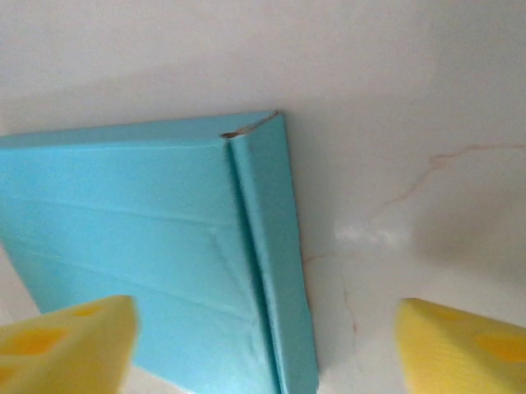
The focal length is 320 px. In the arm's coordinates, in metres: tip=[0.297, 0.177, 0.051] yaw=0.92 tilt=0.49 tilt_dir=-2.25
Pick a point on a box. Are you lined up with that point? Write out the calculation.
Box: at (123, 204)
Going straight down, the gripper lands at: (290, 278)
Error right in the picture ≈ -0.066 m
Error up in the picture ≈ 0.015 m
Picture right, in the arm's axes = (cos(yaw), sin(yaw)) = (cos(0.92), sin(0.92)) = (0.606, 0.796)
Picture up, in the arm's axes = (-sin(yaw), cos(yaw)) = (-0.796, 0.606)
Move = error right × picture right + error up × picture up = -0.066 × (0.606, 0.796) + 0.015 × (-0.796, 0.606) = (-0.052, -0.043) m
Goal = tip + move = (0.297, 0.177) + (-0.052, -0.043) = (0.245, 0.134) m
Length of the move = √((-0.052)² + (-0.043)²) = 0.067 m
Lined up (within 0.02 m)? 0.067 ≥ 0.02, so no
